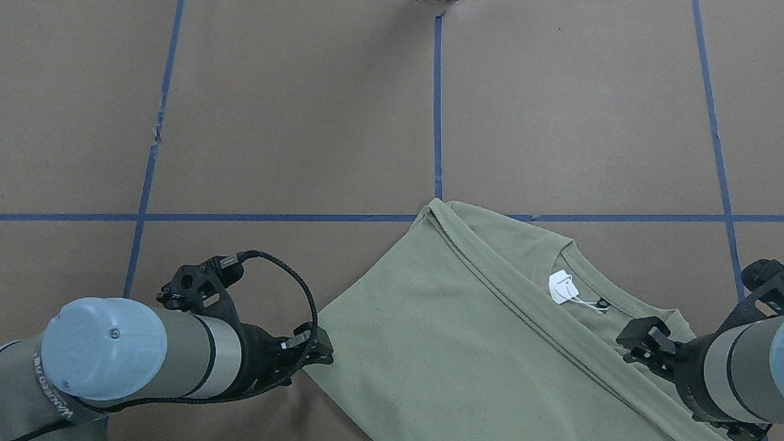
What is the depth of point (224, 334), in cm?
59.3
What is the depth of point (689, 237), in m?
0.893
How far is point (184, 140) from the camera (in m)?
0.936
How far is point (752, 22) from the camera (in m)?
1.025
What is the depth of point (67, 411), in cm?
52.7
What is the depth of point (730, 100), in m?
0.975
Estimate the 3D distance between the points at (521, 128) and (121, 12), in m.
0.650
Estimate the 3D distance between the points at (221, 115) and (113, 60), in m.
0.199
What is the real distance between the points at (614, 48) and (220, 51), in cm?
59.7
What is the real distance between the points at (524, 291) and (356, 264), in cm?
22.4
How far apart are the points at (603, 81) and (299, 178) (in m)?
0.470
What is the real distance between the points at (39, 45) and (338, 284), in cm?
60.6
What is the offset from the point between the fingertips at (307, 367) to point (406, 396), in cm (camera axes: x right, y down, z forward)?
11.9, 3.6, 0.3
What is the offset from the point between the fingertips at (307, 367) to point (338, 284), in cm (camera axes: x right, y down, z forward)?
2.5, -10.1, 7.1
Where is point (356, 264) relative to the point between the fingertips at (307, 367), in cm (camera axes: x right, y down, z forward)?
4.7, -12.8, 8.2
